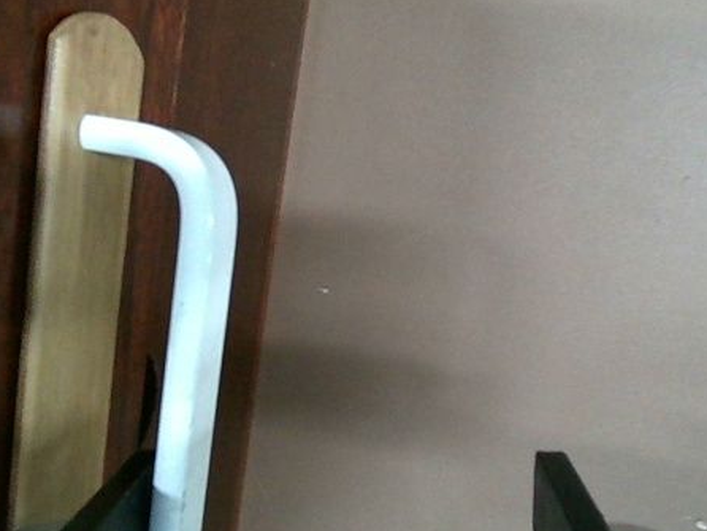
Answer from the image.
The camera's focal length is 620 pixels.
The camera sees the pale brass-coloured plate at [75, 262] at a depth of five inches.
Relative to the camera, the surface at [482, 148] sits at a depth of ten inches.
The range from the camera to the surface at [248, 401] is twelve inches.
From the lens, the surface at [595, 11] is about ten inches away.
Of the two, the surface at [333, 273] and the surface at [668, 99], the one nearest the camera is the surface at [668, 99].
